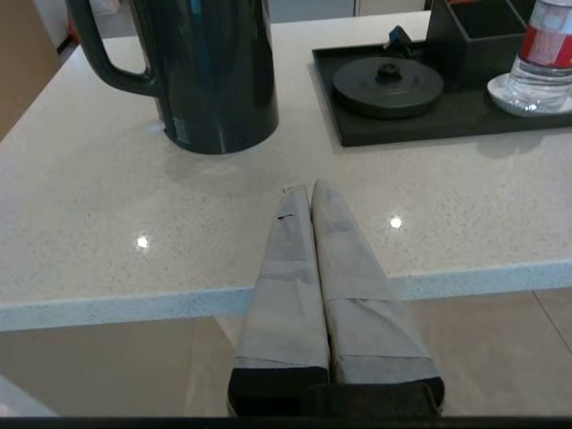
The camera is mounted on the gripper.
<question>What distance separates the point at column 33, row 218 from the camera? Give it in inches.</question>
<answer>~15.4 in</answer>
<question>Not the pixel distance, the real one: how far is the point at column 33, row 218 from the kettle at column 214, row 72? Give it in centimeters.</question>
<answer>~24.0 cm</answer>
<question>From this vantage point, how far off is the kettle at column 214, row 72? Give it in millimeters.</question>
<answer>~387 mm</answer>
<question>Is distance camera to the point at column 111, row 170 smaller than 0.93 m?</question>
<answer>yep</answer>
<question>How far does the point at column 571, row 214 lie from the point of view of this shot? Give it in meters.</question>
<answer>~0.357 m</answer>
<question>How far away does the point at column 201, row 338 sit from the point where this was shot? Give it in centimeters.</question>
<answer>~124.4 cm</answer>
